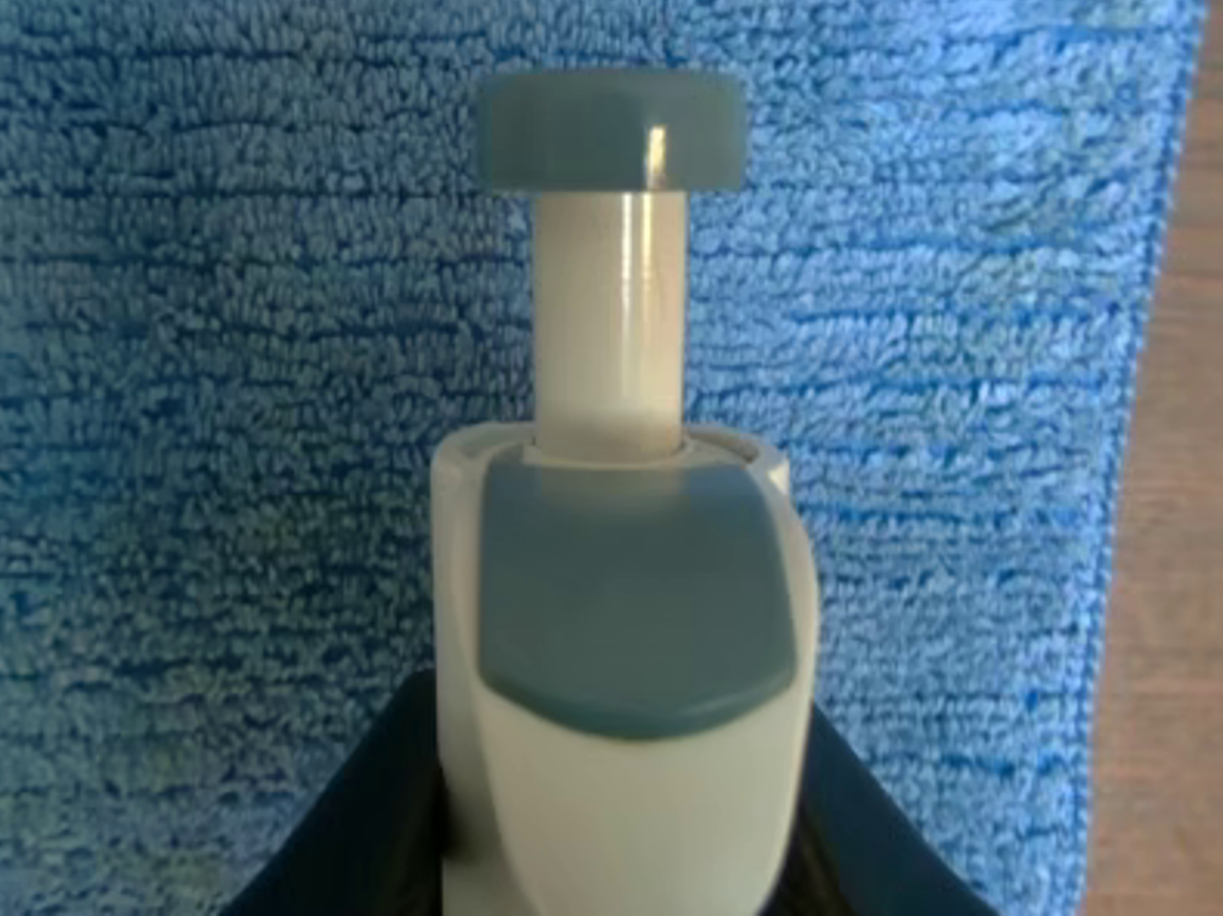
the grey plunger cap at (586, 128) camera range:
69 millimeters
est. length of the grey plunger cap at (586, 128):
19 millimeters
